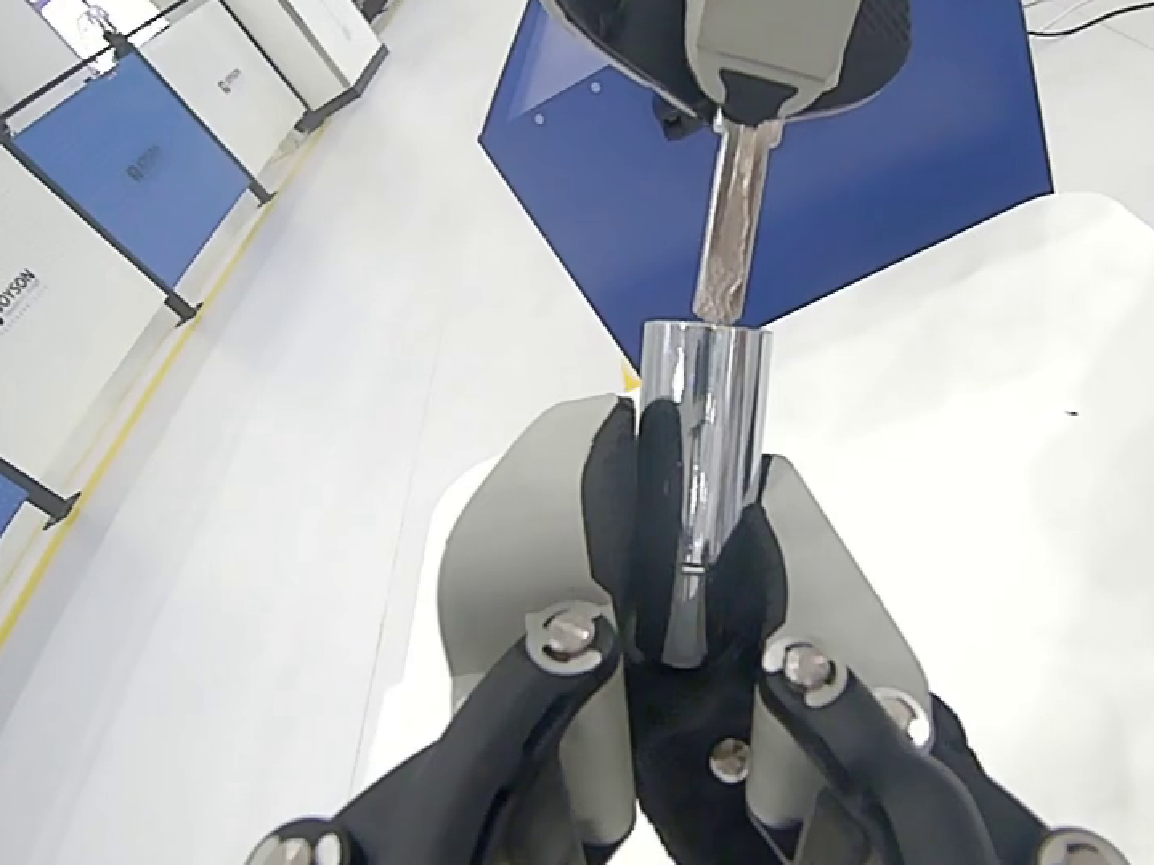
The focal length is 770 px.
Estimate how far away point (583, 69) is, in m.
0.621
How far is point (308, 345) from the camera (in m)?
2.898
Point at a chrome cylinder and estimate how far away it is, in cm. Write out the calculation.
Position in the image: (703, 373)
Opposite edges: (687, 667), (707, 322)
Size in pixels = √((707 − 687)² + (667 − 322)²) = 346 px
Real size ≈ 4.8 cm
Distance from the camera = focal length × real size ÷ size in pixels = 770 × 4.8 ÷ 346 = 10.7 cm
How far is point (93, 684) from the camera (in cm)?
201.0
